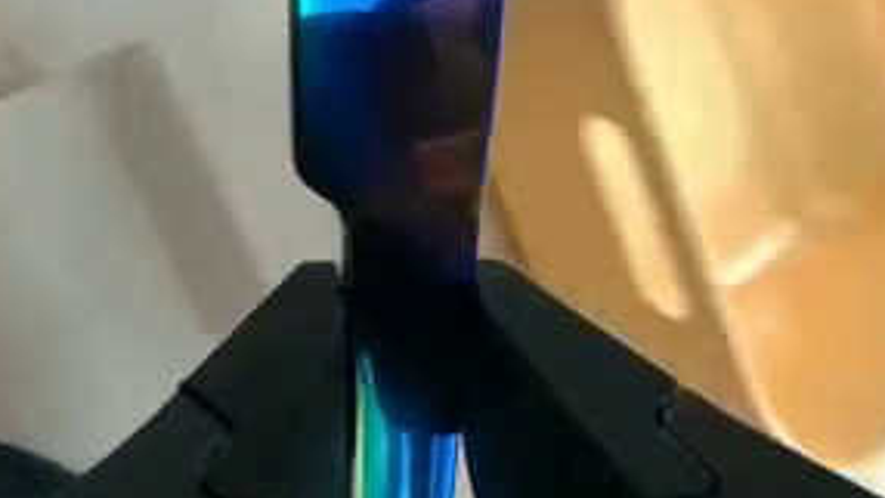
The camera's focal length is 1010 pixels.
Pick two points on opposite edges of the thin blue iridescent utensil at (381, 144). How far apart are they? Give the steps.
Real size ≈ 1.7 cm
Edge pixels: (294, 141), (483, 149)
Apparent size = √((483 − 294)² + (149 − 141)²) = 189 px
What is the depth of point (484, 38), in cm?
8.8
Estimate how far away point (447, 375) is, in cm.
9.6
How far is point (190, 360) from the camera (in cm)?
23.5
